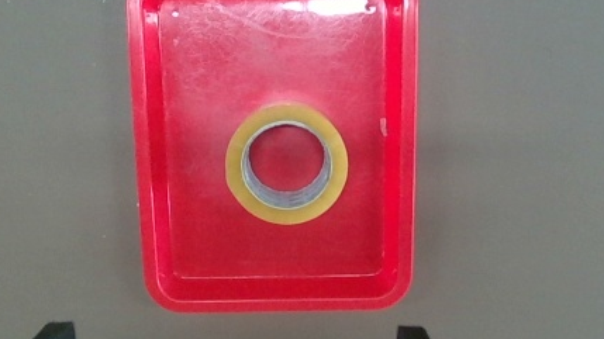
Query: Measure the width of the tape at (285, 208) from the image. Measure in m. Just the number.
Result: 0.111
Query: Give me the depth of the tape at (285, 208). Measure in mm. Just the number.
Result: 506
